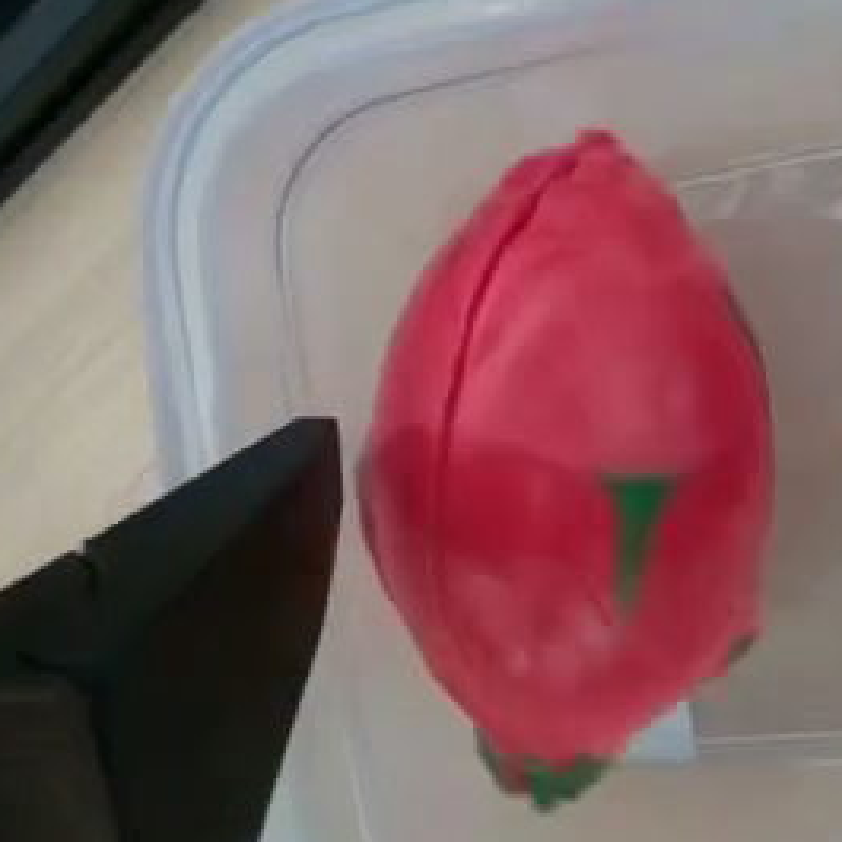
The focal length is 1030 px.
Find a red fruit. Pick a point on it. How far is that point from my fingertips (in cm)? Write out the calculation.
Where the fingertips would meet: pixel (627, 472), depth ≈ 11.0 cm
Red fruit: pixel (573, 459), depth ≈ 9.8 cm
Forward = object depth - fingertip depth = 9.8 - 11.0 = -1.2 cm
Right of the fingertips ≈ -0.6 cm
Down from the fingertips ≈ -0.3 cm
Total distance = √(forward² + right² + down²) = √((-1.2)² + (-0.6)² + (-0.3)²) = 1.4 cm
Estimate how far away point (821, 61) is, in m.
0.137
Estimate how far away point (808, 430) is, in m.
0.144
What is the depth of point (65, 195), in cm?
16.4
